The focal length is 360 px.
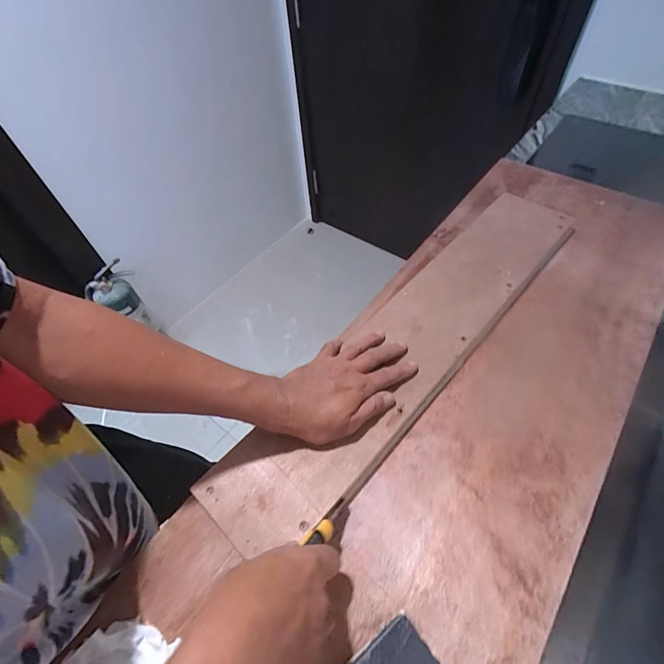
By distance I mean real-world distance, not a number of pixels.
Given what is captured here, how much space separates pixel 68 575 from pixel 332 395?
0.249 metres

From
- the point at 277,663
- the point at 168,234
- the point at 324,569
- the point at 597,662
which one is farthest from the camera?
the point at 168,234

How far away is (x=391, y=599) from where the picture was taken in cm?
32.4

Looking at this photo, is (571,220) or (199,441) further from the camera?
(199,441)

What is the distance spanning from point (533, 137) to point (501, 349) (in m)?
0.621

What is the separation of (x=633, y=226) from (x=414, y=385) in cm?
49.2

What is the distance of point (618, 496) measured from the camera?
57.6 centimetres

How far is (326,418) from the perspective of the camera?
37.0cm

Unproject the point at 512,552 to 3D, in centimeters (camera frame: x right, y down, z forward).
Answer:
(17.0, 20.7, 34.2)

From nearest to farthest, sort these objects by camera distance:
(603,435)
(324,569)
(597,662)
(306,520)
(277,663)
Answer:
(277,663) → (324,569) → (306,520) → (603,435) → (597,662)

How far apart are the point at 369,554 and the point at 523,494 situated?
16.7 centimetres

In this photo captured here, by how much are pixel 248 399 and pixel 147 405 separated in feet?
0.284

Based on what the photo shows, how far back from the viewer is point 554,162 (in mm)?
884

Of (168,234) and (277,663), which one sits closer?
(277,663)

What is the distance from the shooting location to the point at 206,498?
36.6cm

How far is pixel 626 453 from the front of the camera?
60.1cm

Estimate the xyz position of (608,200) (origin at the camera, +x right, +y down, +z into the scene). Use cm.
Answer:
(49.2, -23.4, 64.7)

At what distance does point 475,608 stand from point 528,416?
0.665 ft

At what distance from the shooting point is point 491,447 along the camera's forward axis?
40.0cm

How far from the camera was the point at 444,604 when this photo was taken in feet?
1.052

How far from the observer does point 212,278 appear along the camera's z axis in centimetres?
206.1

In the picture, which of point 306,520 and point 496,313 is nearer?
point 306,520

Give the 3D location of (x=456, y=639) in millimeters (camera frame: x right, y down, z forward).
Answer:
(104, 258, 305)
